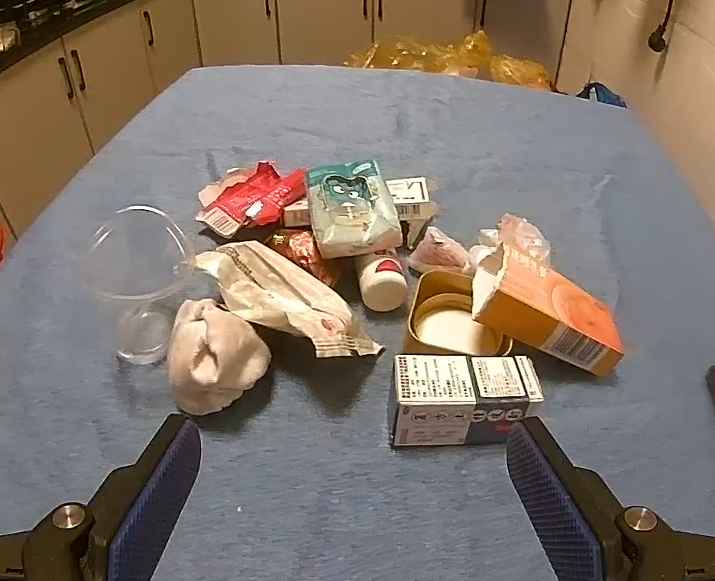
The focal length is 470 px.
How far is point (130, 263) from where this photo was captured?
294mm

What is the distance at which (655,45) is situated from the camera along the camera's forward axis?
0.657m

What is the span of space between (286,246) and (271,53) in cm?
159.7

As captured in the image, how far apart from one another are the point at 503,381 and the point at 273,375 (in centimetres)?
13.3

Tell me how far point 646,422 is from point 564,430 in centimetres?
6.3

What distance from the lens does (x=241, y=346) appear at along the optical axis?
0.245 meters

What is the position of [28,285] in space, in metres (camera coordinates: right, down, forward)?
(-0.271, -0.004, 0.319)

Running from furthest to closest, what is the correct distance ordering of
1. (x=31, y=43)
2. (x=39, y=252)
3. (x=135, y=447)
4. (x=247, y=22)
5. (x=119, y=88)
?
(x=247, y=22) > (x=119, y=88) > (x=31, y=43) > (x=39, y=252) > (x=135, y=447)

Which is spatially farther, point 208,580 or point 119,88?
point 119,88

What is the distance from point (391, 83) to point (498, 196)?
27.7cm

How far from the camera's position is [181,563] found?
7.58 inches

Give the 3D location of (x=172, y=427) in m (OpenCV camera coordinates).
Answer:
(-0.044, 0.032, 0.102)

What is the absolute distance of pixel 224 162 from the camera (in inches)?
17.40

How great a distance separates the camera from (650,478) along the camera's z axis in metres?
0.223

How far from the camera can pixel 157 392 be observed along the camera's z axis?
0.262m

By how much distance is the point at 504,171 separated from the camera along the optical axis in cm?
44.0

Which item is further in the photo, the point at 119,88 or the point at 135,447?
the point at 119,88

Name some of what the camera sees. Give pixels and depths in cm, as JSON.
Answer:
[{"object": "blue-white box", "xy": [465, 396], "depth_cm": 22.5}, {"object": "orange carton", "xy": [554, 314], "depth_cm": 25.5}, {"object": "gold tin", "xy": [451, 320], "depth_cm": 29.5}, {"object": "white wrapper", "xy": [285, 301], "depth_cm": 27.7}]
